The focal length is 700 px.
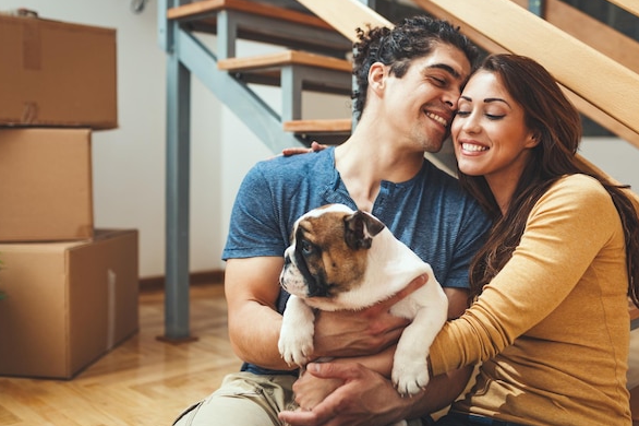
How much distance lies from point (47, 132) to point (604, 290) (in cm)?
211

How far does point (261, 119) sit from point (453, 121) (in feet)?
3.48

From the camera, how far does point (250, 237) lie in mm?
1577

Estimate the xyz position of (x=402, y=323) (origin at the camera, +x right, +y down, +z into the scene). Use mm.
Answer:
(163, 217, 1368)

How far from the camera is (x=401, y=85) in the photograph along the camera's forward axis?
64.0 inches

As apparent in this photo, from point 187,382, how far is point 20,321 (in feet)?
2.16

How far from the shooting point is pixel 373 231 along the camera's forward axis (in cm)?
128

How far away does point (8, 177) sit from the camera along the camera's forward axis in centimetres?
263

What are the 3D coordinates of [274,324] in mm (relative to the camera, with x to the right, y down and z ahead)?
(-92, 227, 1424)

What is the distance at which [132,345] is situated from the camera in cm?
309

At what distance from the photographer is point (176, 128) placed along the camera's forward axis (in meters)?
3.10

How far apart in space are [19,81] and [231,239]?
147 centimetres

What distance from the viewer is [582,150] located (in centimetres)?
403

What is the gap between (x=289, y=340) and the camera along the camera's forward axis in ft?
4.36

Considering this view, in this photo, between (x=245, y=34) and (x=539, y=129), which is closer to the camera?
(x=539, y=129)

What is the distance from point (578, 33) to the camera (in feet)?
9.06

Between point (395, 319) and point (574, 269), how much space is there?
0.35 metres

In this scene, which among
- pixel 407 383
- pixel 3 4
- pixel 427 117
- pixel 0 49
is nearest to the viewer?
pixel 407 383

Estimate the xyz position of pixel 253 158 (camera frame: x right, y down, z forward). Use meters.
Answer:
(-0.42, -0.35, 4.48)

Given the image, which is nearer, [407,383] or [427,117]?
[407,383]

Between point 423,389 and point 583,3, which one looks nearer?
point 423,389

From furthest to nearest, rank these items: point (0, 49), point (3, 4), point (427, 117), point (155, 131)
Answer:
point (155, 131) → point (3, 4) → point (0, 49) → point (427, 117)

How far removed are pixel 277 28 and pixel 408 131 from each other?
1.32 m
